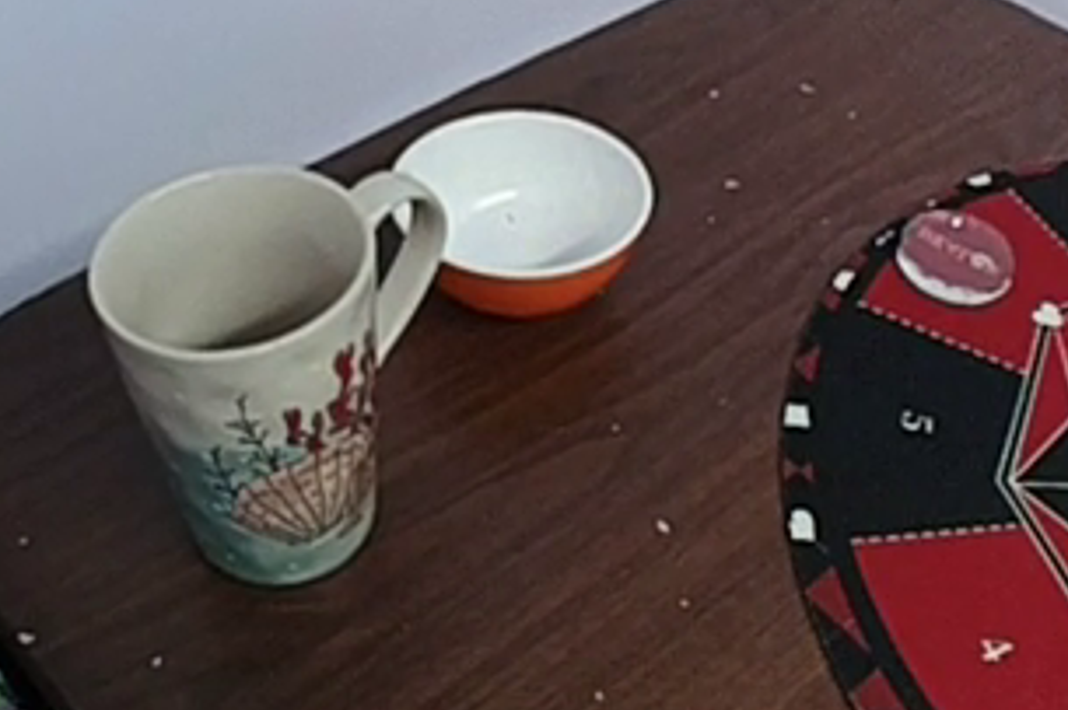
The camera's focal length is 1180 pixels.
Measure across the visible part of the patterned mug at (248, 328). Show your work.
Physical size ≈ 13.7 cm
Endpoints: (195, 535), (289, 169)
Apparent size = sqrt((289 - 195)^2 + (535 - 169)^2) = 378 px
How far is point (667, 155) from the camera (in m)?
0.623
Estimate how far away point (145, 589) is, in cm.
43.6
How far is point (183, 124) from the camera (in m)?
0.589
